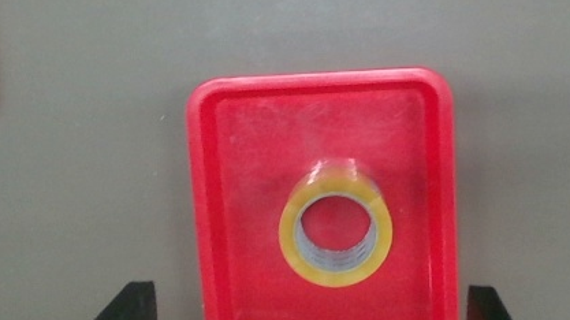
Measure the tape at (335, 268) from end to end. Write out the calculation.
Real span ≈ 11.7 cm
Edges: (335, 167), (335, 286)
Apparent span = 286 − 167 = 119 px
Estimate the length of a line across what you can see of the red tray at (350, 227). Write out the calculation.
Real span ≈ 26.4 cm
Edges: (198, 236), (454, 222)
Apparent span = √((454 − 198)² + (236 − 222)²) = 256 px
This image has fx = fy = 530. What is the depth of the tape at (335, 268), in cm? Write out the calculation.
Distance = focal length × real span ÷ apparent span = 530 × 11.7 ÷ 119 = 52.1 cm
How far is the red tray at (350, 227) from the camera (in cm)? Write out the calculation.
Distance = focal length × real span ÷ apparent span = 530 × 26.4 ÷ 256 = 54.7 cm
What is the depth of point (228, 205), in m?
0.563
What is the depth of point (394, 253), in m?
0.575
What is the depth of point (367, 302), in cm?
58.1
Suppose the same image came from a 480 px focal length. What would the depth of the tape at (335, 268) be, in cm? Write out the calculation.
Distance = focal length × real span ÷ apparent span = 480 × 11.7 ÷ 119 = 47.2 cm
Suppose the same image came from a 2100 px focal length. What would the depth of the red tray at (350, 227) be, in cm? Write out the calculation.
Distance = focal length × real span ÷ apparent span = 2100 × 26.4 ÷ 256 = 216.6 cm
